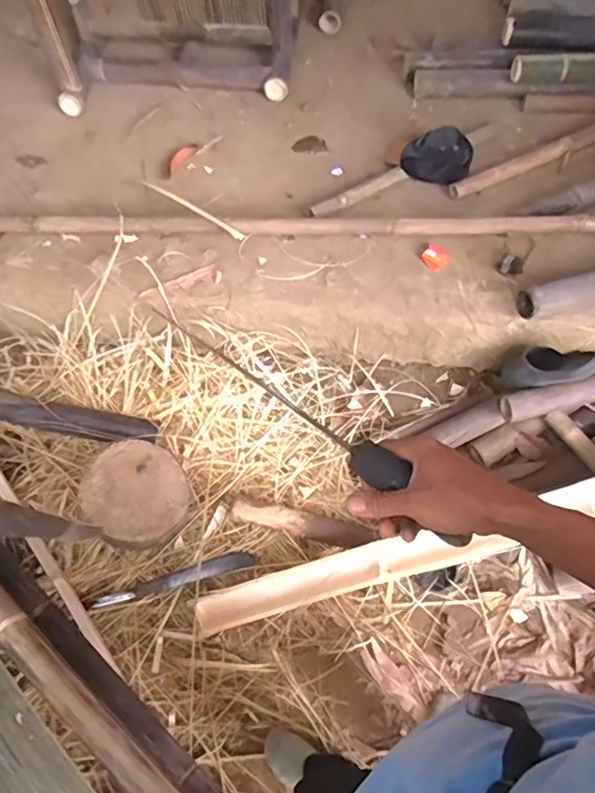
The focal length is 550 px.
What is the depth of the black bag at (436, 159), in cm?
154.4
